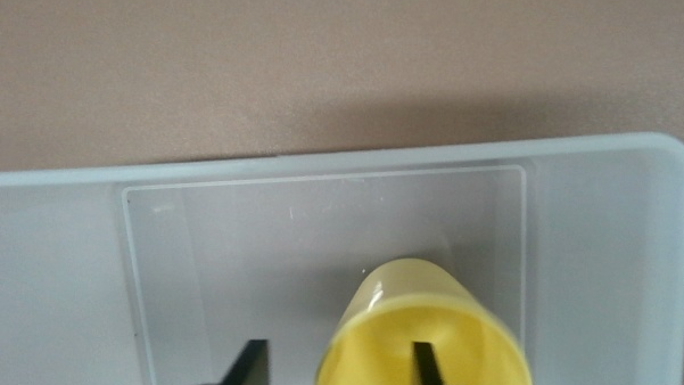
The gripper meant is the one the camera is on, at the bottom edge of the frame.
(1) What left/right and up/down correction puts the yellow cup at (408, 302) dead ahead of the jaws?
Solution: Just 2 centimeters to the right and 3 centimeters up.
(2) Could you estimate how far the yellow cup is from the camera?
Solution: Approximately 15 centimeters.
